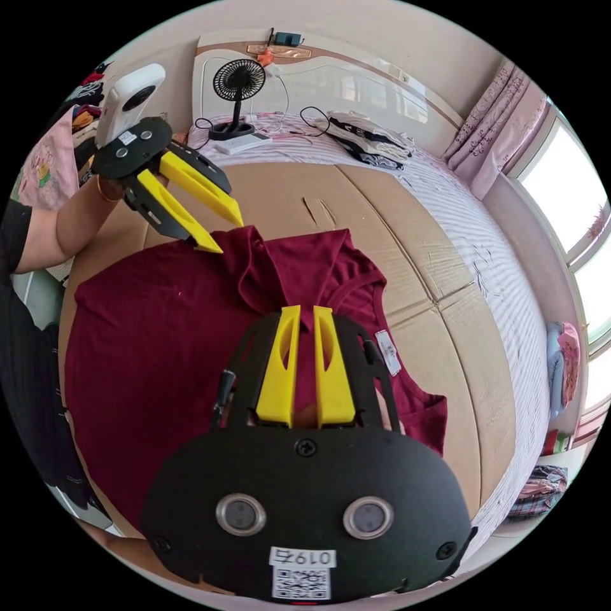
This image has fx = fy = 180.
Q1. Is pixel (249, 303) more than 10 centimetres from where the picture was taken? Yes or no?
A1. Yes

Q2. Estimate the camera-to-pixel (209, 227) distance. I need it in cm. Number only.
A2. 29.9

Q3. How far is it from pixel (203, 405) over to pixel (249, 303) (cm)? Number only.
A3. 15.2

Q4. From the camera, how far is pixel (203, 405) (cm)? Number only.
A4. 18.7

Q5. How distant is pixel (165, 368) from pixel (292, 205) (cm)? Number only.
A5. 39.6

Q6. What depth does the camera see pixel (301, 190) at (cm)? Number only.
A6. 40.1

